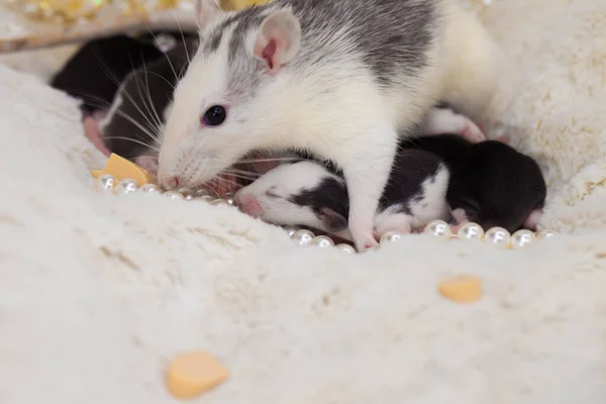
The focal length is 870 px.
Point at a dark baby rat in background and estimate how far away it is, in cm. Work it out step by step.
Position in the image: (144, 106)
Edge pixels: (119, 154), (178, 41)
Size in the image = √((178 - 119)² + (154 - 41)²) = 127 px
True size ≈ 4.5 cm
Depth = focal length · true size / size in the image = 870 · 4.5 / 127 = 30.8 cm
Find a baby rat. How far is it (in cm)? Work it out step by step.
Position in the image: (332, 198)
Edge pixels: (235, 198), (445, 192)
Size in the image = √((445 - 235)² + (198 - 192)²) = 210 px
True size ≈ 6.6 cm
Depth = focal length · true size / size in the image = 870 · 6.6 / 210 = 27.3 cm
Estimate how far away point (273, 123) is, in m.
0.268
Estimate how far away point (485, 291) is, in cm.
21.8
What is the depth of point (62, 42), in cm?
34.1
